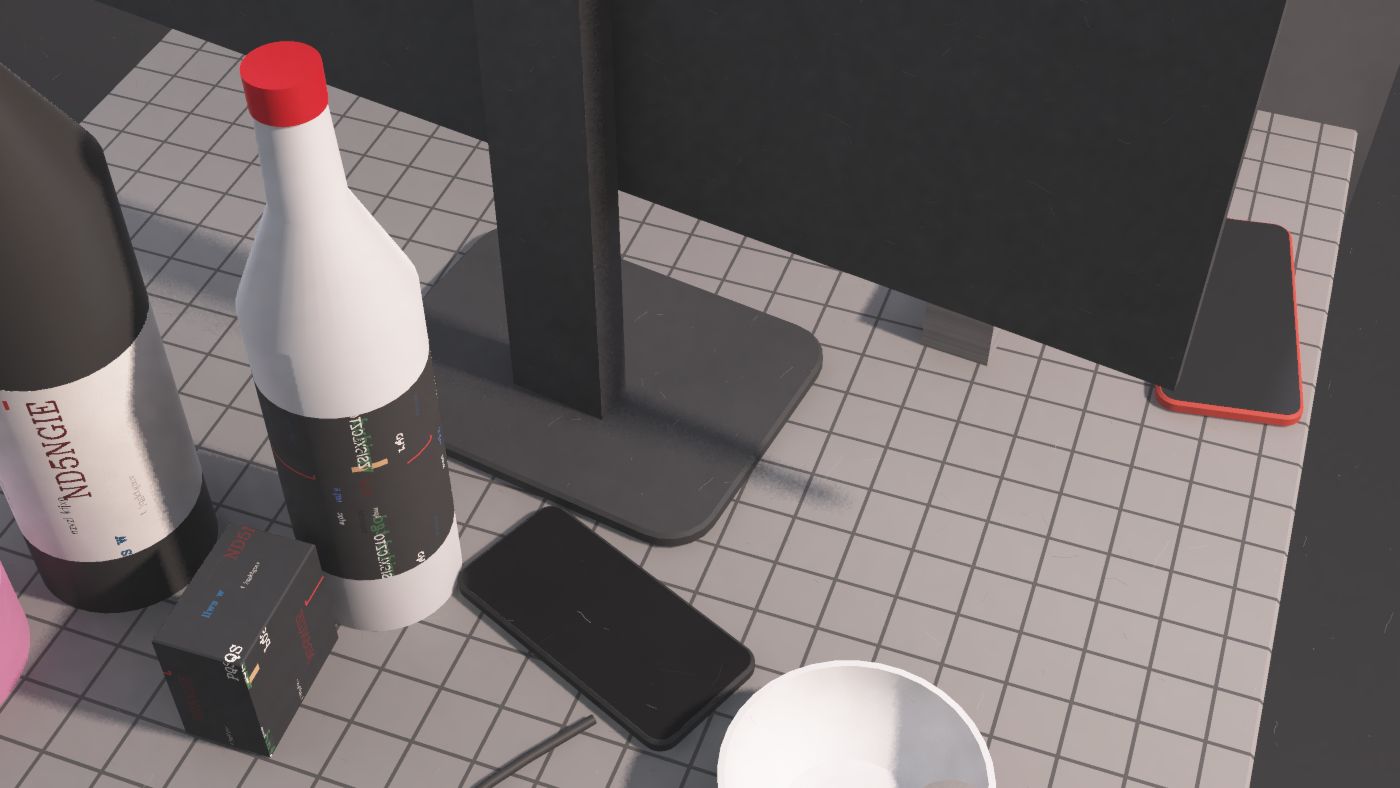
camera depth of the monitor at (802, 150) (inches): 30.0
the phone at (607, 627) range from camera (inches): 32.7
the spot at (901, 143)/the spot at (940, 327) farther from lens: spot at (940, 327)
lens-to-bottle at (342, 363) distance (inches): 27.9
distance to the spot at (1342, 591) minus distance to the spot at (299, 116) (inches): 50.1
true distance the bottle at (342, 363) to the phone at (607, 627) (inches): 7.9
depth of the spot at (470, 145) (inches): 43.1
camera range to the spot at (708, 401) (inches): 36.6
